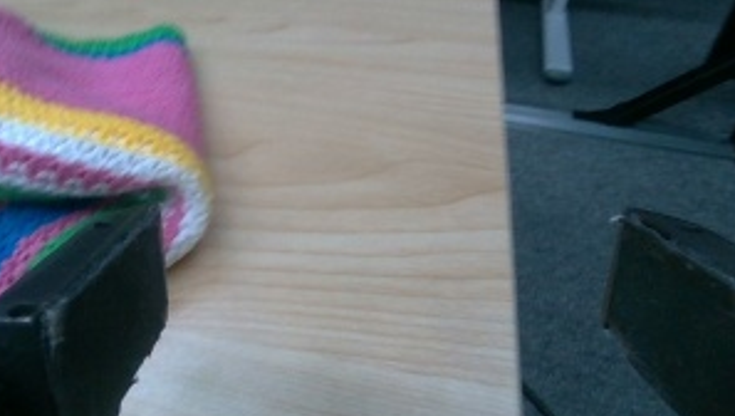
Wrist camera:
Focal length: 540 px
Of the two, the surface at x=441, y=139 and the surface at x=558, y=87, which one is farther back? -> the surface at x=558, y=87
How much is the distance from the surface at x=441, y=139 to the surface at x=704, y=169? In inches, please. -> 46.0 in
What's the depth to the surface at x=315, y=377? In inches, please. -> 5.5 in
